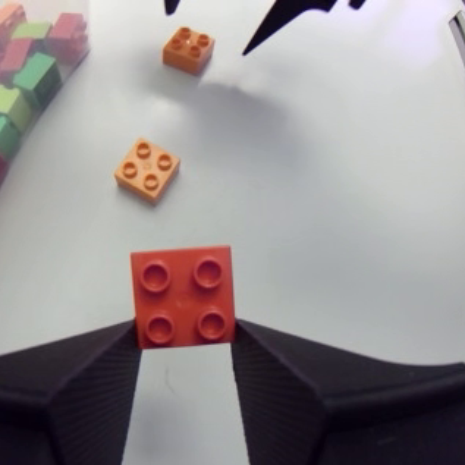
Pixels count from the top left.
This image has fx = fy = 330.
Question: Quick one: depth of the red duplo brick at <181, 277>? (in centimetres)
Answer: 10.8

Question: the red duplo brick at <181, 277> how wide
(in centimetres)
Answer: 3.2

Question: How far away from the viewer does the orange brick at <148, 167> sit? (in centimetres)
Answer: 20.7

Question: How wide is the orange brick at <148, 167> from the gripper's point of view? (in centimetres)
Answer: 3.1

